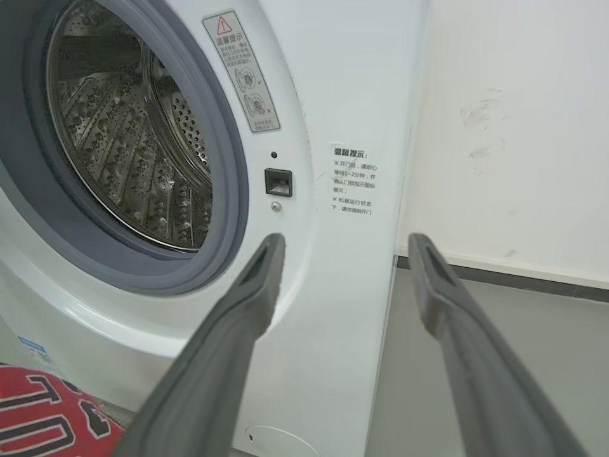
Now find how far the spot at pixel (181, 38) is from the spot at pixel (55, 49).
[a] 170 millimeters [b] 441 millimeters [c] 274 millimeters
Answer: c
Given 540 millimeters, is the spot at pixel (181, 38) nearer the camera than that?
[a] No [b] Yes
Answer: b
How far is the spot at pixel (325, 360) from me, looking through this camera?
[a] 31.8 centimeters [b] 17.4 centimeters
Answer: a
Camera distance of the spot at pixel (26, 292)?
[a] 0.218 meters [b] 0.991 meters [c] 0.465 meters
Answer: c
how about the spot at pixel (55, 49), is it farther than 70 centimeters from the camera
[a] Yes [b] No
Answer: b
